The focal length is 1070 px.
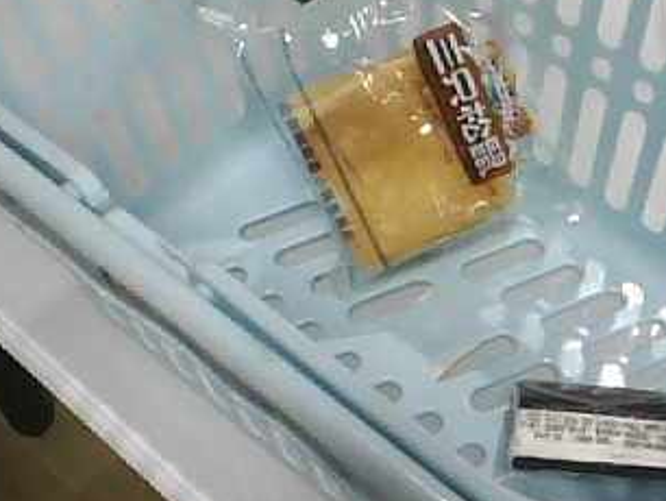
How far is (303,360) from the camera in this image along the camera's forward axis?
0.235 m

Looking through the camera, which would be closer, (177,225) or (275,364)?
(275,364)

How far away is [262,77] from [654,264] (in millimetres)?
190

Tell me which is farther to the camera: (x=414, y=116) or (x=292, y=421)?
(x=414, y=116)

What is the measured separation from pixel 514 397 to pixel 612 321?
0.086 m

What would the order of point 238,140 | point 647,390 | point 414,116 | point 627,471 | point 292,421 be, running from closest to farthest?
point 292,421 → point 627,471 → point 647,390 → point 414,116 → point 238,140

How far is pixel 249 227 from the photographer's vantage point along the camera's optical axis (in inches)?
18.93

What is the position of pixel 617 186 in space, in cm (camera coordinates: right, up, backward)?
(11.7, 2.7, -43.5)

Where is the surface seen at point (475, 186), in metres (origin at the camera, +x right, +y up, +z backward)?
(0.056, 0.026, -0.423)

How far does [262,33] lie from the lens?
0.473 m

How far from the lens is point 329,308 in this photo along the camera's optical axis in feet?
1.484

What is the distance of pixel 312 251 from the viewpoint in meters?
0.473

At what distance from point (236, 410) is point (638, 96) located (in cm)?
19.4

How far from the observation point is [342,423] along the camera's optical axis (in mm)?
223

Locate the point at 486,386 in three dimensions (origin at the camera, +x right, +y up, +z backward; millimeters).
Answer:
(61, -55, -424)

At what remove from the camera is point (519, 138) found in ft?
1.375

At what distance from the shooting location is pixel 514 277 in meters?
0.454

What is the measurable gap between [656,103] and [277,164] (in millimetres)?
180

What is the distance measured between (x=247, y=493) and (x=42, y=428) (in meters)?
0.988

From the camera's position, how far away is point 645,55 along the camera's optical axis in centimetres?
38.2

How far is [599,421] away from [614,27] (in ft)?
0.466

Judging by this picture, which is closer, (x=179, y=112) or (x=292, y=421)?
(x=292, y=421)

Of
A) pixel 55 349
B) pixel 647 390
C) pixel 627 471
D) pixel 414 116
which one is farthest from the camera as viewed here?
pixel 55 349
